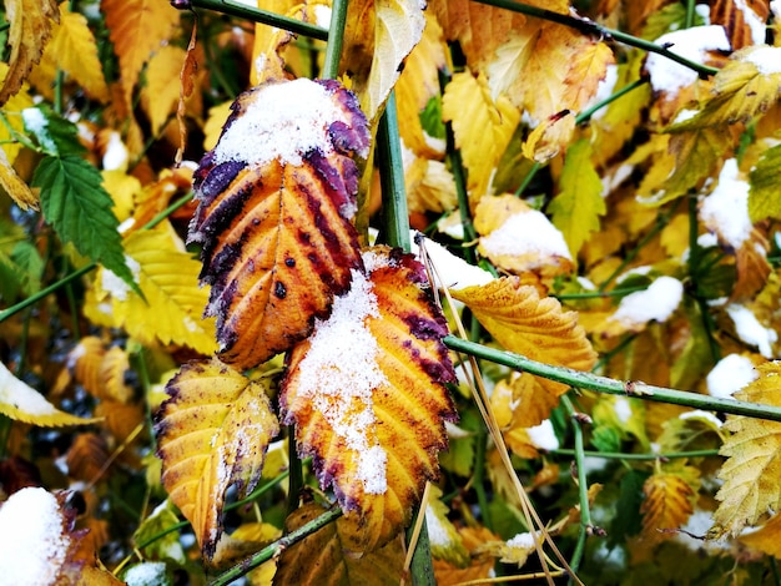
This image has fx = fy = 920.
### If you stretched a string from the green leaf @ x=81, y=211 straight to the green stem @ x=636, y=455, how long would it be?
approx. 121 mm

